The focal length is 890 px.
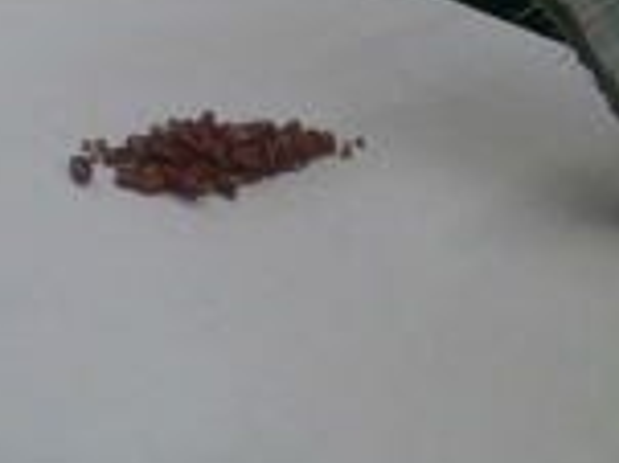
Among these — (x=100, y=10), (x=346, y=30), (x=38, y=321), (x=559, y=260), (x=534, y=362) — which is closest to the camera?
(x=38, y=321)

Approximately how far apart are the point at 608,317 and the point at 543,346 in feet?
0.142

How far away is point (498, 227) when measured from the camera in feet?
1.335

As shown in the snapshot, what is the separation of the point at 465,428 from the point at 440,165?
17.9 centimetres

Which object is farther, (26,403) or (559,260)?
(559,260)

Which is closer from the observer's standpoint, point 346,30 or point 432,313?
point 432,313

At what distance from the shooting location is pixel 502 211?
0.420 metres

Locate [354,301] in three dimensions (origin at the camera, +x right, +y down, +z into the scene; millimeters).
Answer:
(14, 25, 328)

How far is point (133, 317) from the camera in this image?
283 mm

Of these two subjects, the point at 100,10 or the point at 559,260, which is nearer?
the point at 559,260

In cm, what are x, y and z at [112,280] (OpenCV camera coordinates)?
(-6.7, 1.7, 29.6)

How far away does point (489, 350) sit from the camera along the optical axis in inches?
12.95

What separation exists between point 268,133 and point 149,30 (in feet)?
0.404

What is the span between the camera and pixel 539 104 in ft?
1.806

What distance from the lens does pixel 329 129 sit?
1.462 feet

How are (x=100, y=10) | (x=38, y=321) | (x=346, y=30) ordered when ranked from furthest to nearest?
1. (x=346, y=30)
2. (x=100, y=10)
3. (x=38, y=321)

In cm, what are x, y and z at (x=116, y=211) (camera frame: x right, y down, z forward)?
(-7.3, -0.8, 33.2)

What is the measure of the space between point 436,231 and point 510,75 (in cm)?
22.3

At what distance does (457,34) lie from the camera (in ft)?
2.046

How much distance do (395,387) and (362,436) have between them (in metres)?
0.029

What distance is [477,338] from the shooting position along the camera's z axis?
333 millimetres

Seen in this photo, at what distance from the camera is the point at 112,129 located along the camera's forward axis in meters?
0.386

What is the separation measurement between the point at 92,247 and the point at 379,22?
34.9 cm
